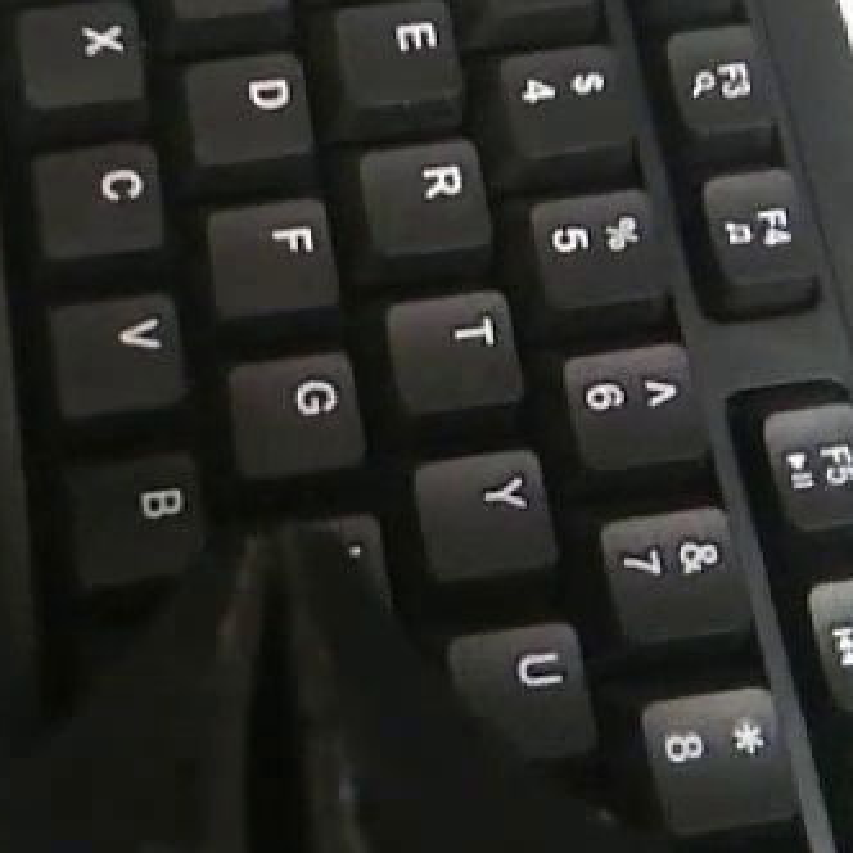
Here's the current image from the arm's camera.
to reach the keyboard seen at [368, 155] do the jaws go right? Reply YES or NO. YES
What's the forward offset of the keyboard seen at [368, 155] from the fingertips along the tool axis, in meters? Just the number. 0.049
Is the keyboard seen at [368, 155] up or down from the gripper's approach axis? up
